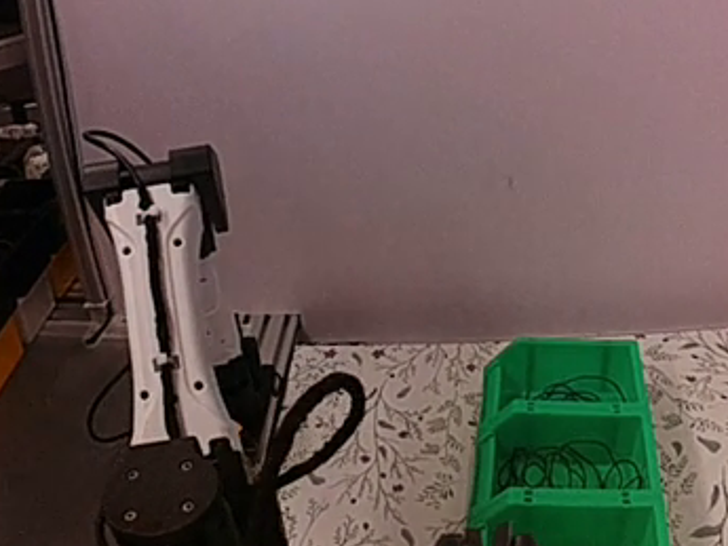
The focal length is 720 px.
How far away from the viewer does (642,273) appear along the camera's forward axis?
0.94 metres

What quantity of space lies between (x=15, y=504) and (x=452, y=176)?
66.1 cm

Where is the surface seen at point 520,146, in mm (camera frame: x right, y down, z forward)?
(192, -156, 862)

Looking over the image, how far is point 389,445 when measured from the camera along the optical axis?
79.7 cm

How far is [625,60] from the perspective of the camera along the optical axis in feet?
2.59

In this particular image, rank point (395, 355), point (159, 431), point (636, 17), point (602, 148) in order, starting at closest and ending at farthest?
point (159, 431) → point (636, 17) → point (602, 148) → point (395, 355)

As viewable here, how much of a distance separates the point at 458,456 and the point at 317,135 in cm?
41.7

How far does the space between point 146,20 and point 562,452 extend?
27.17 inches

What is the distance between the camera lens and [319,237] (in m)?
0.96

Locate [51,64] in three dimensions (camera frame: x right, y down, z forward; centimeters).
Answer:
(-40.5, -25.1, 83.5)

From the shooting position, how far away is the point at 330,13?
0.80m

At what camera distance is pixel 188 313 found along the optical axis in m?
0.43

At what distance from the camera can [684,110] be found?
0.82m

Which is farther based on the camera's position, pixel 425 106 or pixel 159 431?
pixel 425 106

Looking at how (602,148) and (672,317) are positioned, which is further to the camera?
(672,317)

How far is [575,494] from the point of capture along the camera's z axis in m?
0.61

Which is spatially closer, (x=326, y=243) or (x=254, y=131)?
(x=254, y=131)

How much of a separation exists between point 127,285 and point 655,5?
0.66 metres

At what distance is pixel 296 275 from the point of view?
99.3 centimetres

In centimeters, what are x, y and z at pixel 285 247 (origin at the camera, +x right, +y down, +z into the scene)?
(-10.5, -3.3, 97.2)

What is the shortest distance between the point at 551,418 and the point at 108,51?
2.220 ft

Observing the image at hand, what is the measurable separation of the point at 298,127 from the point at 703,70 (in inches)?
20.02

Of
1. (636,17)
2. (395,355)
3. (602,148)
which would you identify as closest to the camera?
(636,17)
